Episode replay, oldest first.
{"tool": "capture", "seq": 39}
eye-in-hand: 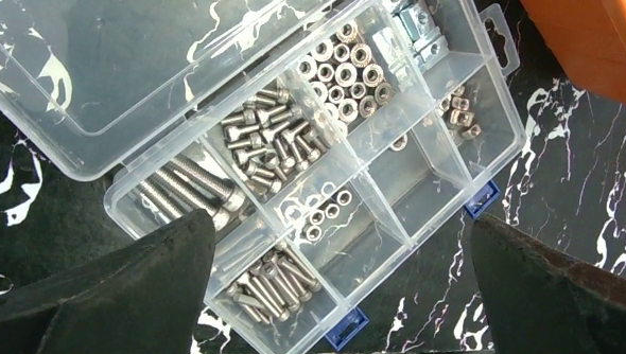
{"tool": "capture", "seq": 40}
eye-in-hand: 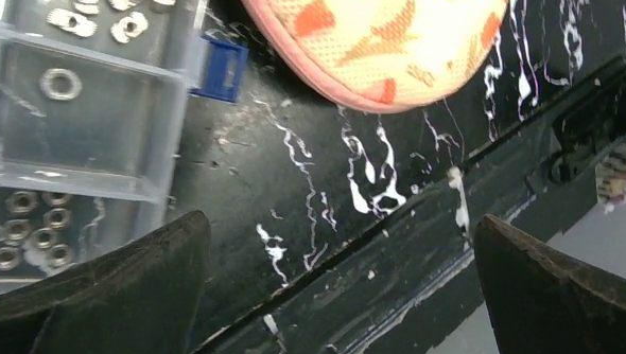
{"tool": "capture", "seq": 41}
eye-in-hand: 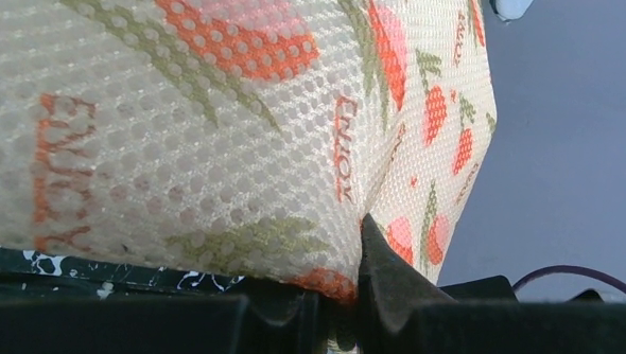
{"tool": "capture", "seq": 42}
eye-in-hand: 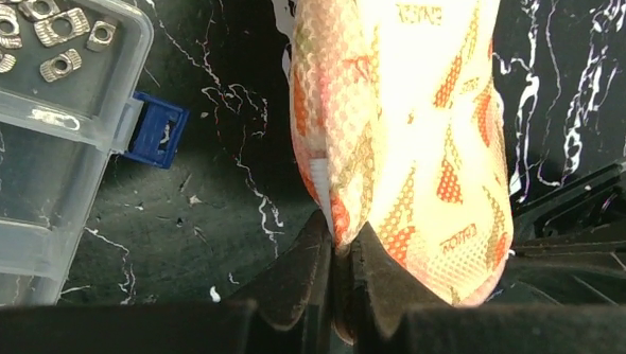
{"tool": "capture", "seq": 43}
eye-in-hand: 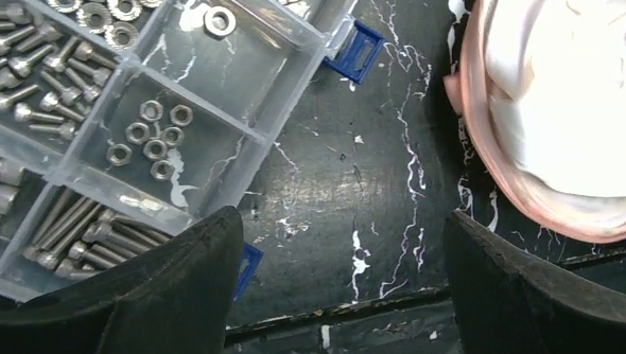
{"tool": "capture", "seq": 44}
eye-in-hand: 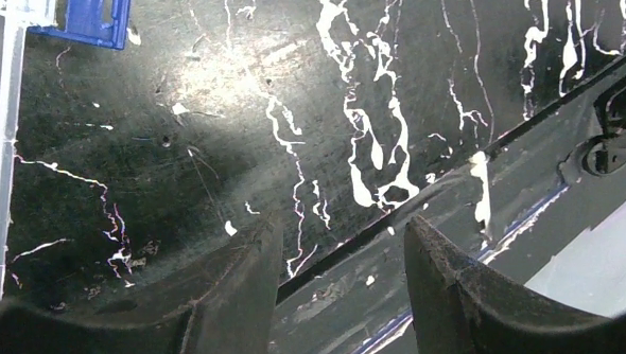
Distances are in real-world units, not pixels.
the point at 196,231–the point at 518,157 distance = 21.0 cm
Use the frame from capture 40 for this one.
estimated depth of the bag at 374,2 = 22.3 cm
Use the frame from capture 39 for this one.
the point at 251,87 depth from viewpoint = 20.2 cm
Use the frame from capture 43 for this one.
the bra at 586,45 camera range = 24.0 cm
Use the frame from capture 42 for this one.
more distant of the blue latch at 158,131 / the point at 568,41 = the point at 568,41
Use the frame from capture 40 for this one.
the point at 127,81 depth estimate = 21.5 cm
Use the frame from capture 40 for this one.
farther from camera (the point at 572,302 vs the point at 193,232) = the point at 193,232
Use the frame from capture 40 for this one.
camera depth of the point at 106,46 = 20.8 cm
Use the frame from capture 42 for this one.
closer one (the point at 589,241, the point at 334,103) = the point at 334,103
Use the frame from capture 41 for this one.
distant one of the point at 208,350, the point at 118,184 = the point at 118,184
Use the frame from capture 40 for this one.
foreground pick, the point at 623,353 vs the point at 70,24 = the point at 623,353
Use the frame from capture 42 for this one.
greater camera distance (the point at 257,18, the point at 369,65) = the point at 257,18
